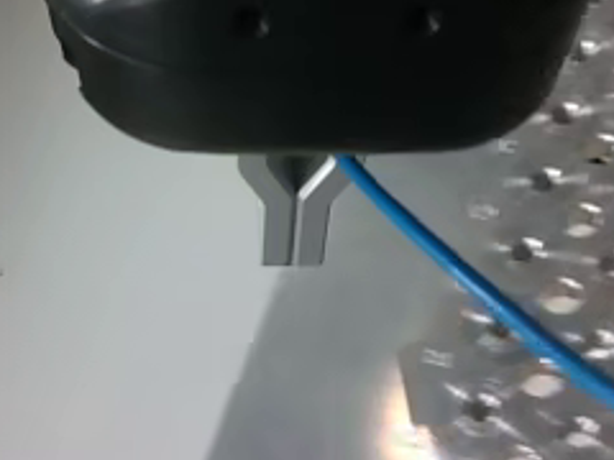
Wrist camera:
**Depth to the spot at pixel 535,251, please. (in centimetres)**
19.4 cm

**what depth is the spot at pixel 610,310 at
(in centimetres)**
18.1 cm

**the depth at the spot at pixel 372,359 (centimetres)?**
19.6 cm

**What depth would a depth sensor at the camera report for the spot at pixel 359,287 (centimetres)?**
20.7 cm

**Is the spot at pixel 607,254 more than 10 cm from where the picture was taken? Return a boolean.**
true

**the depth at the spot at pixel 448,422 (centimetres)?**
18.2 cm

